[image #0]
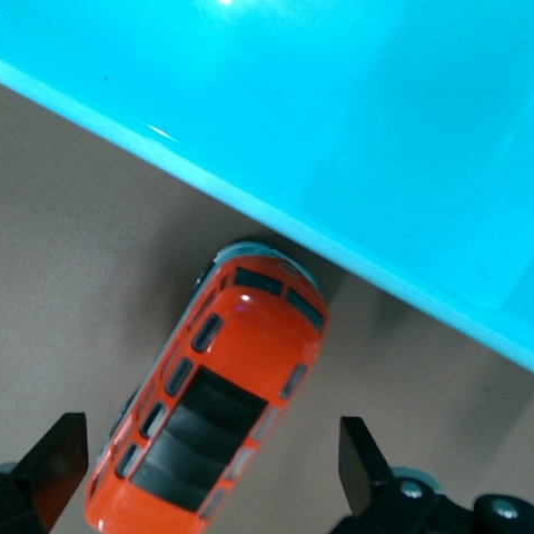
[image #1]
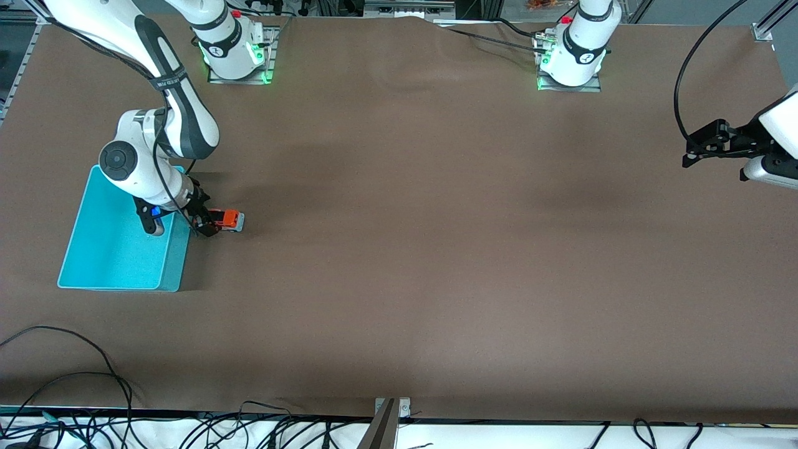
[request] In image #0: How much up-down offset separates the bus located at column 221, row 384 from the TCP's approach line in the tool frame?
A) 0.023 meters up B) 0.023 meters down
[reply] A
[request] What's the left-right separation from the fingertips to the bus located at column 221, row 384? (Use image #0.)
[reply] 0.003 meters right.
